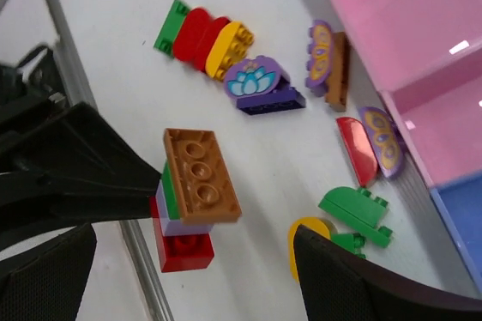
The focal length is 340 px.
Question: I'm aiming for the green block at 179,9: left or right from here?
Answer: left

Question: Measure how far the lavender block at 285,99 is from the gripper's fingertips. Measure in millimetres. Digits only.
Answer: 216

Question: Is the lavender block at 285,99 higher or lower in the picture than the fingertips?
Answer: higher

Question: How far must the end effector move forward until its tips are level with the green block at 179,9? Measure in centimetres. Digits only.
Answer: 34.2

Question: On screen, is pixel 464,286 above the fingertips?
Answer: no

